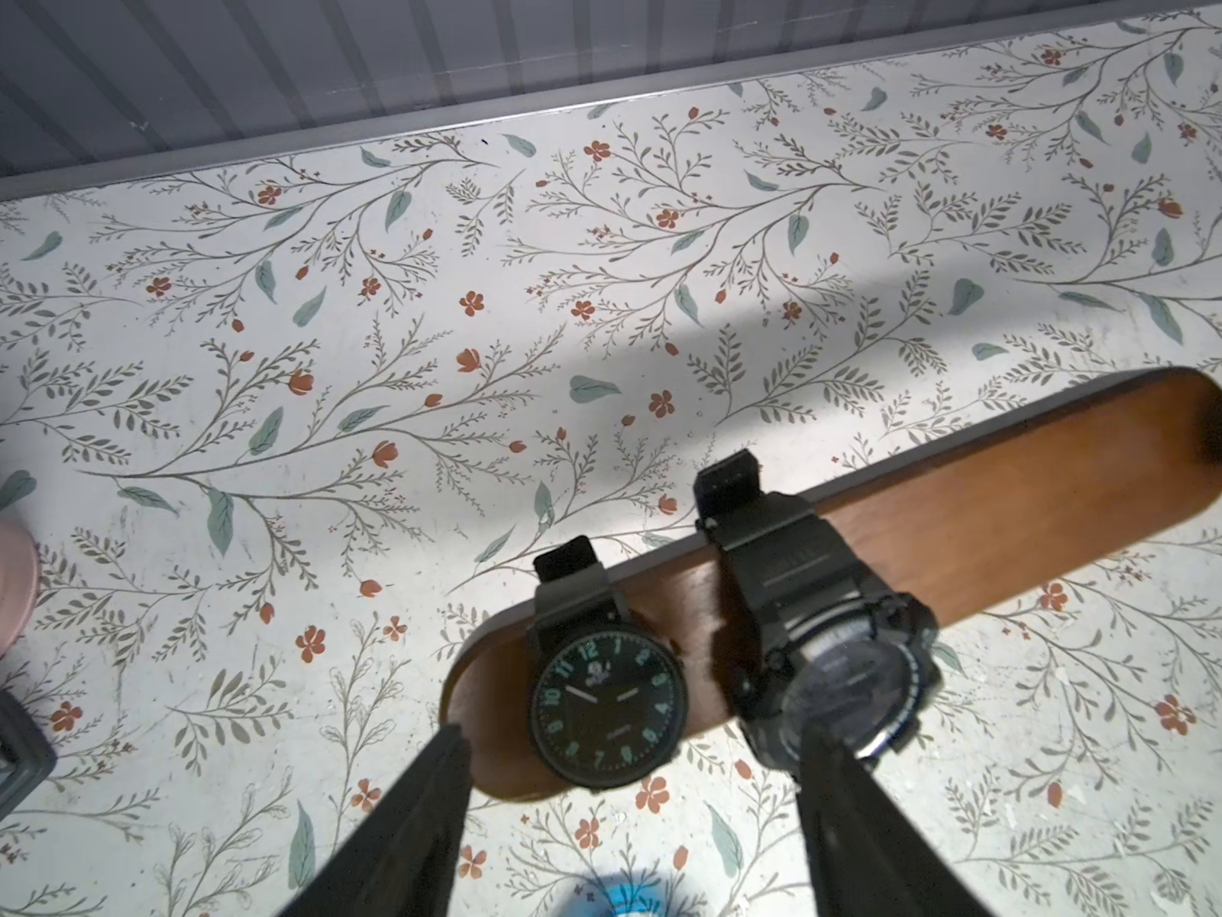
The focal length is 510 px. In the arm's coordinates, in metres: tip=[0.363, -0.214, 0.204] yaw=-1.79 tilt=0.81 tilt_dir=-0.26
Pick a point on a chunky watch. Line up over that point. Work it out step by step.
Chunky watch: at (606, 701)
Where the gripper would land: (618, 726)
Offset right in the picture: about -0.003 m
Offset up in the picture: about 0.005 m
Picture right, in the arm's axes = (cos(yaw), sin(yaw)) = (cos(-1.79), sin(-1.79)) = (-0.217, -0.976)
Picture up, in the arm's axes = (-sin(yaw), cos(yaw)) = (0.976, -0.217)
Move = offset right * picture right + offset up * picture up = -0.003 * (-0.217, -0.976) + 0.005 * (0.976, -0.217) = (0.006, 0.002) m
New position = tip + move = (0.363, -0.214) + (0.006, 0.002) = (0.369, -0.212) m
Distance to move = sqrt(0.006^2 + 0.002^2) = 0.006 m
Lined up before moving (within 0.02 m)? 0.006 < 0.02, so yes
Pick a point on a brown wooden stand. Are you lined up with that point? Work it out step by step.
Brown wooden stand: at (987, 510)
Where the gripper would land: (618, 726)
Offset right in the picture: about 0.101 m
Offset up in the picture: about 0.050 m
Picture right, in the arm's axes = (cos(yaw), sin(yaw)) = (cos(-1.79), sin(-1.79)) = (-0.217, -0.976)
Picture up, in the arm's axes = (-sin(yaw), cos(yaw)) = (0.976, -0.217)
Move = offset right * picture right + offset up * picture up = 0.101 * (-0.217, -0.976) + 0.050 * (0.976, -0.217) = (0.027, -0.109) m
New position = tip + move = (0.363, -0.214) + (0.027, -0.109) = (0.390, -0.323) m
Distance to move = sqrt(0.027^2 + (-0.109)^2) = 0.112 m
Lined up (within 0.02 m)? 0.112 >= 0.02, so no
